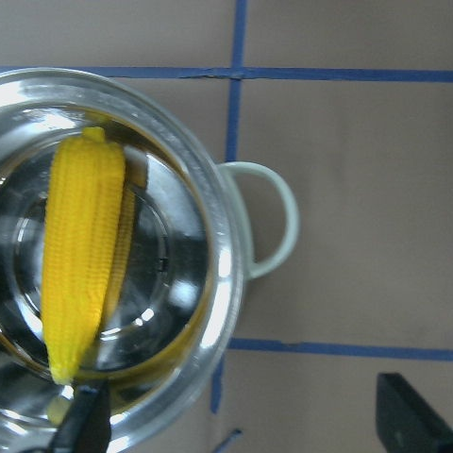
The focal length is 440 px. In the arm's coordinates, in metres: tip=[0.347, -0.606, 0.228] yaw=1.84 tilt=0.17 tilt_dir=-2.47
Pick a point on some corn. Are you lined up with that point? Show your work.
Corn: at (87, 170)
Going straight down, the gripper lands at: (241, 305)
Error right in the picture ~ -0.101 m
Error up in the picture ~ 0.106 m
Picture right, in the arm's axes = (cos(yaw), sin(yaw)) = (cos(1.84), sin(1.84)) = (-0.266, 0.964)
Picture up, in the arm's axes = (-sin(yaw), cos(yaw)) = (-0.964, -0.266)
Move = error right * picture right + error up * picture up = -0.101 * (-0.266, 0.964) + 0.106 * (-0.964, -0.266) = (-0.075, -0.126) m
Target = tip + move = (0.347, -0.606) + (-0.075, -0.126) = (0.272, -0.732) m
Length of the move = sqrt((-0.075)**2 + (-0.126)**2) = 0.147 m
Lined up (within 0.02 m)? 0.147 >= 0.02, so no
